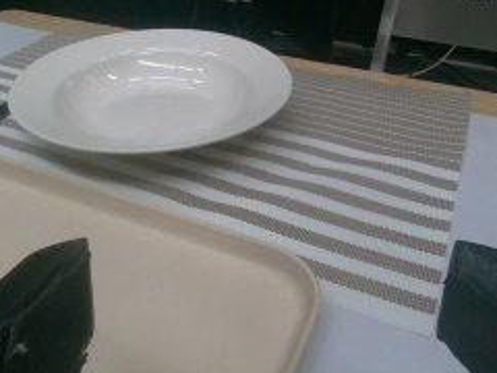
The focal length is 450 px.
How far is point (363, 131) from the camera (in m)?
0.354
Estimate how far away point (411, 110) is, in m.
0.379
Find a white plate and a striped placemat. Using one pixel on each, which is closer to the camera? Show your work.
White plate: at (152, 92), depth ≈ 39.2 cm
Striped placemat: at (330, 185), depth ≈ 30.1 cm
Depths: 30.1 < 39.2
Closer to the camera: striped placemat
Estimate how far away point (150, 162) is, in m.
0.322
